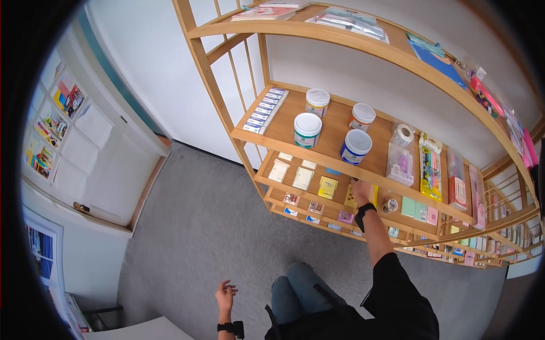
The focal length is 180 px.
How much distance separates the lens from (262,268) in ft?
3.736

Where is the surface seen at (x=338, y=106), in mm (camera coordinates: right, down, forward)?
(138, -194, 431)

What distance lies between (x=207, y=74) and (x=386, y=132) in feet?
1.453

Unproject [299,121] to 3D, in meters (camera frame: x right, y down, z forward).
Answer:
(0.023, -0.112, 0.338)

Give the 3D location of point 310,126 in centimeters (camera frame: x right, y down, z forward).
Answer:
(4.5, -10.2, 33.5)

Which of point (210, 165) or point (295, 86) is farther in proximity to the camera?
point (210, 165)

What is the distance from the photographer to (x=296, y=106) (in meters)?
0.433

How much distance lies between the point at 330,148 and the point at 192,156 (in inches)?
60.03

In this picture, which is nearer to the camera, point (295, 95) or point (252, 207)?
point (295, 95)

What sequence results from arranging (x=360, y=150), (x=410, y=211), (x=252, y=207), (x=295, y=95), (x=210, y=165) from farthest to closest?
(x=210, y=165) > (x=252, y=207) > (x=410, y=211) > (x=295, y=95) > (x=360, y=150)

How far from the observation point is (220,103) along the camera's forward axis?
31.5cm

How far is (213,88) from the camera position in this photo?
0.897 feet

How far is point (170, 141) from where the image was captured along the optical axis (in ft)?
4.938

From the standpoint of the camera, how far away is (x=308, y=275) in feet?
2.131

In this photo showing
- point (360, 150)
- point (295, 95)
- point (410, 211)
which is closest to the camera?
point (360, 150)

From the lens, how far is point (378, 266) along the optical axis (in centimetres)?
32.7

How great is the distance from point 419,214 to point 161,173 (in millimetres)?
2043

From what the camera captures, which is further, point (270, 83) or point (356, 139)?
point (270, 83)

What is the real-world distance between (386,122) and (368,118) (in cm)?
11.5

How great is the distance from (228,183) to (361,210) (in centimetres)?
113.0

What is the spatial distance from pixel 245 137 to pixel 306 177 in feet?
1.044

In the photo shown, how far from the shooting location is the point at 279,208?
116.9cm

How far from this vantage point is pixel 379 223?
0.406m
